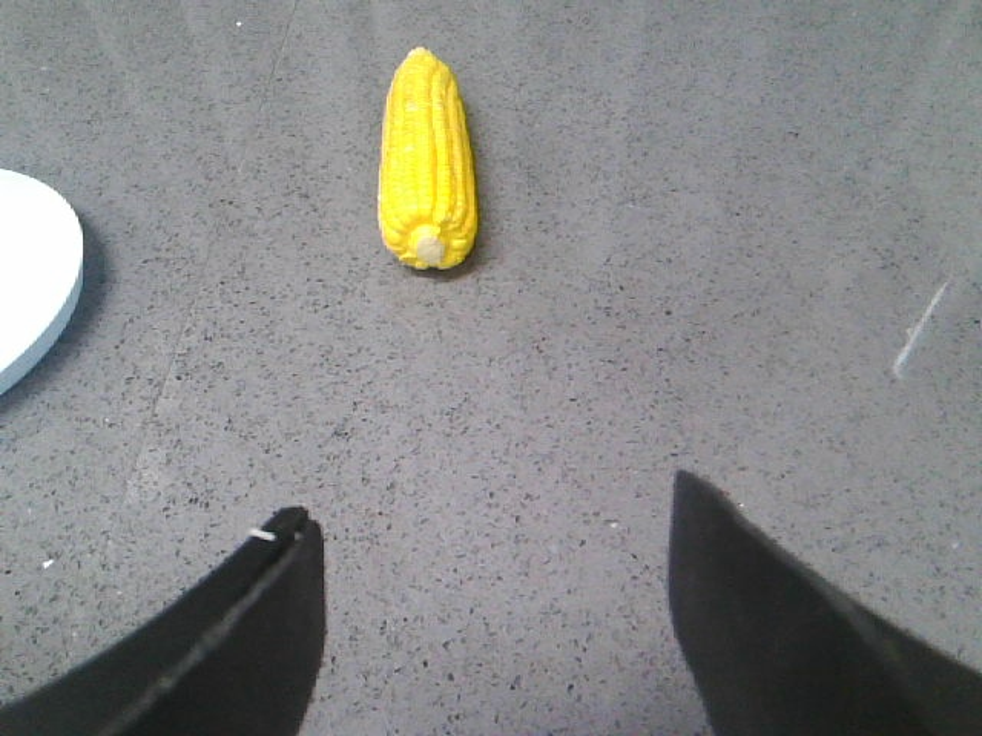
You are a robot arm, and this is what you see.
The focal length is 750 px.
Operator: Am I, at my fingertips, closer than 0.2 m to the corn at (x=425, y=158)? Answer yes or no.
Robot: No
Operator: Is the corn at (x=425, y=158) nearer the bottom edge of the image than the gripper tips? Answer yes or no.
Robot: No
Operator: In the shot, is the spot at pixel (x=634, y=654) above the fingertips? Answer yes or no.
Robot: No
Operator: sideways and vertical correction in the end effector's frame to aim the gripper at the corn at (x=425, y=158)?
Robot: Left: 0.035 m / up: 0.028 m
